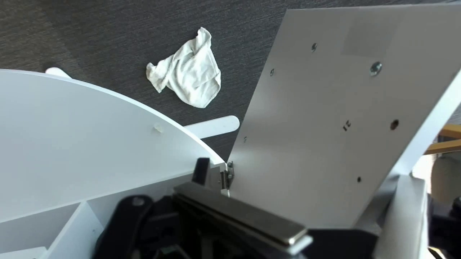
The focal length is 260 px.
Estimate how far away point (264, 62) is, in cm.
119.4
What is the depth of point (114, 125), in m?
0.478
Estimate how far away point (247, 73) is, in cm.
121.0
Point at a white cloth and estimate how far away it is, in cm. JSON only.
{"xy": [191, 71], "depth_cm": 117.1}
